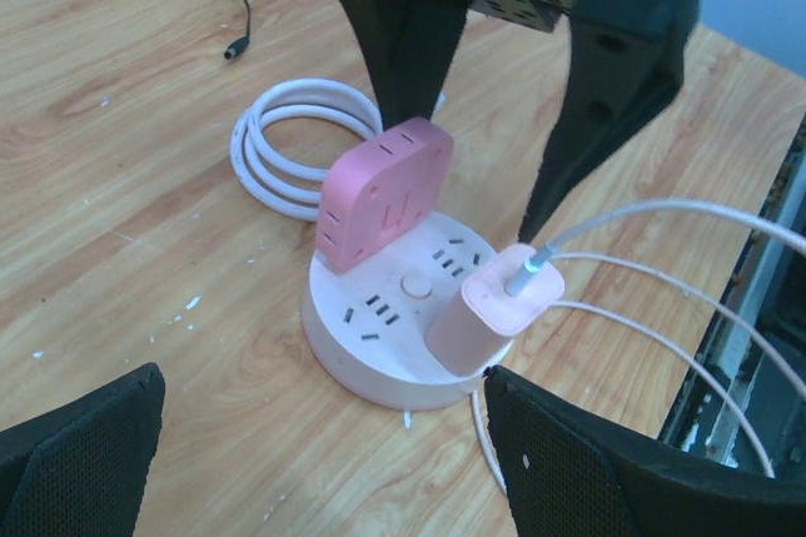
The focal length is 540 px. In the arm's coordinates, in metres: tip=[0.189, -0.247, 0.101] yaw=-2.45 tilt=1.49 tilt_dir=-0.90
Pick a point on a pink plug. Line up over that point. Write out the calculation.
Pink plug: pixel (386, 178)
Going straight down, the gripper lands at: (285, 477)
Gap right in the image: about 0.025 m
Gap up in the image: about 0.092 m
Image right, in the arm's axes = (cos(yaw), sin(yaw)) = (cos(-2.45), sin(-2.45)) = (-0.770, -0.638)
Image up, in the arm's axes = (-sin(yaw), cos(yaw)) = (0.638, -0.770)
Move = gap right * image right + gap up * image up = 0.025 * (-0.770, -0.638) + 0.092 * (0.638, -0.770) = (0.039, -0.087) m
New position = tip + move = (0.189, -0.247) + (0.039, -0.087) = (0.228, -0.334) m
Distance to move = sqrt(0.039^2 + (-0.087)^2) = 0.095 m
Already lined up (within 0.02 m)? 0.095 >= 0.02, so no
